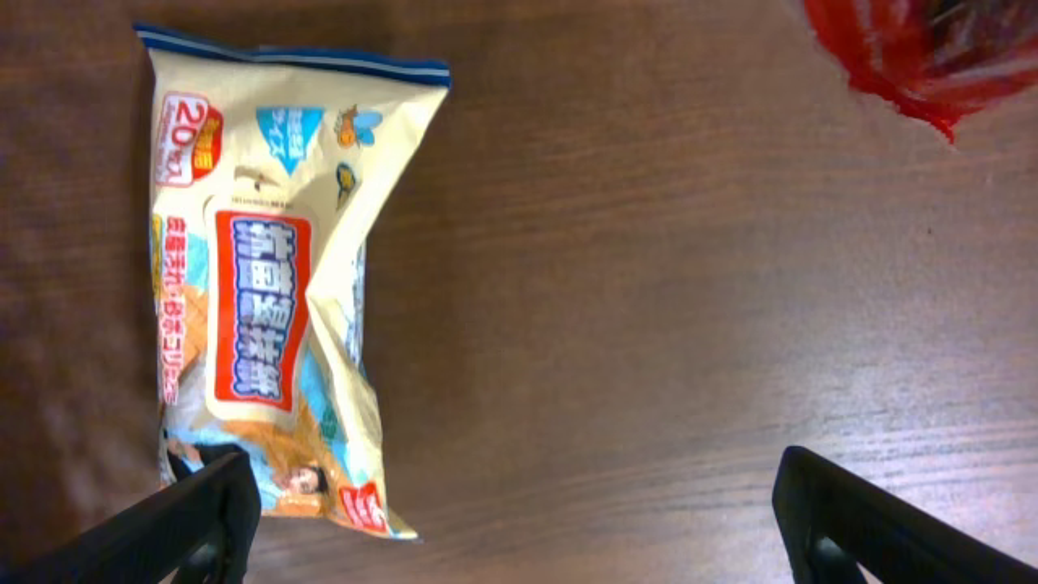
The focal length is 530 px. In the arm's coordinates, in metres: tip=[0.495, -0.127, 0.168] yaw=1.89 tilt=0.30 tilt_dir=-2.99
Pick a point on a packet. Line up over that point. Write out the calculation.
Packet: at (935, 54)
Spot straight below the gripper: (501, 303)
Error right in the picture ≈ 0.213 m
Error up in the picture ≈ 0.125 m
Picture right, in the arm's axes = (cos(yaw), sin(yaw)) = (cos(1.89), sin(1.89)) = (-0.314, 0.949)
Picture up, in the arm's axes = (-sin(yaw), cos(yaw)) = (-0.949, -0.314)
Move = error right × picture right + error up × picture up = 0.213 × (-0.314, 0.949) + 0.125 × (-0.949, -0.314) = (-0.186, 0.163) m
Goal = tip + move = (0.495, -0.127) + (-0.186, 0.163) = (0.309, 0.036) m
Distance to move = √((-0.186)² + 0.163²) = 0.247 m
Lined up already (within 0.02 m)? 0.247 ≥ 0.02, so no
